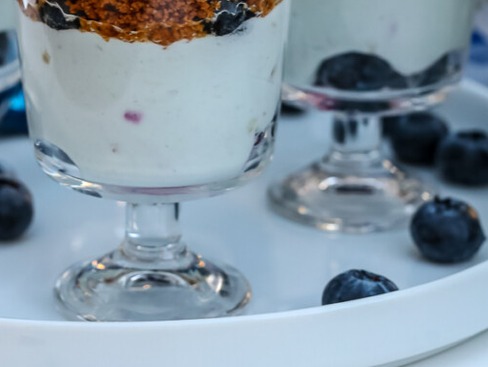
> What's the depth of the blueberry at (358, 74) in this frame? Use mm. A rough figure will do.
416 millimetres.
> How far back from the lens is the surface at (51, 222)? Use mm. A rough figure will do.
425 millimetres.
> What's the depth of the surface at (81, 173) in this frame? Use mm. A rough figure will do.
359 millimetres.
